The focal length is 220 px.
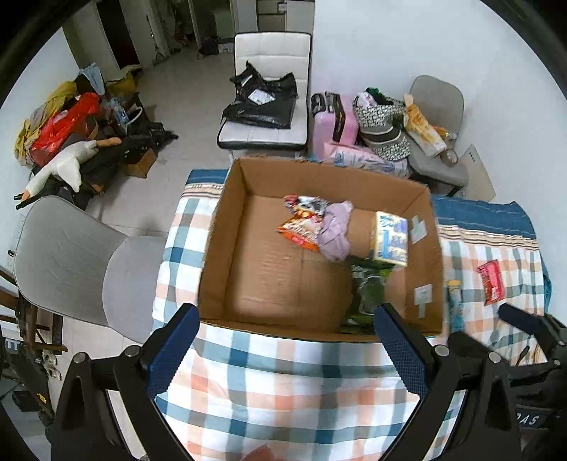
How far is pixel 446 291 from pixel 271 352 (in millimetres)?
372

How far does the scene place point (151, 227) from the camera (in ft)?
4.059

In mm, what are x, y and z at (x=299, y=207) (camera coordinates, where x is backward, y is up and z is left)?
(-364, 57, -23)

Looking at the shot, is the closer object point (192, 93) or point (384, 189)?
point (384, 189)

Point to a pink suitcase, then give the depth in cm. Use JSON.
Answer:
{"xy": [333, 124], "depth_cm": 94.1}

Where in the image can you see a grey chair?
(71, 255)

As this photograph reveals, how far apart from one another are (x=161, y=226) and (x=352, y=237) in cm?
125.7

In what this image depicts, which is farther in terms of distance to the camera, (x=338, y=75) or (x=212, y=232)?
(x=338, y=75)

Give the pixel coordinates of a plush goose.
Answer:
[67,163]

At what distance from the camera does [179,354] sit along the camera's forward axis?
82 mm

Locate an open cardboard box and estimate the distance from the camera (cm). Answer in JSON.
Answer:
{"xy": [227, 248], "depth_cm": 34.2}

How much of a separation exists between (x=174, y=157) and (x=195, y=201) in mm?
1379

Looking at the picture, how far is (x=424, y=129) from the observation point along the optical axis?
86.6cm

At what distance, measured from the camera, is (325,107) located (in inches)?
36.68

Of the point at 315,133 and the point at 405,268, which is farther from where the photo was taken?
the point at 315,133

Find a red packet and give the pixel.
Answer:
(491, 285)

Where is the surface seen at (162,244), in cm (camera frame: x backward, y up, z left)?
(-71.5, -1.3, 45.8)

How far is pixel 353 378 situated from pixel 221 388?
0.212 metres

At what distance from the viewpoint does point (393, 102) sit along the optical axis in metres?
0.928

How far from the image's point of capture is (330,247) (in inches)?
13.95

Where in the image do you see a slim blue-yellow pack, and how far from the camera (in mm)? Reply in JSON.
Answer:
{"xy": [455, 301], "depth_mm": 334}

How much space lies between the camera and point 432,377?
5.4 centimetres

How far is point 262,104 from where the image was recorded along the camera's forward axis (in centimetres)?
93.3
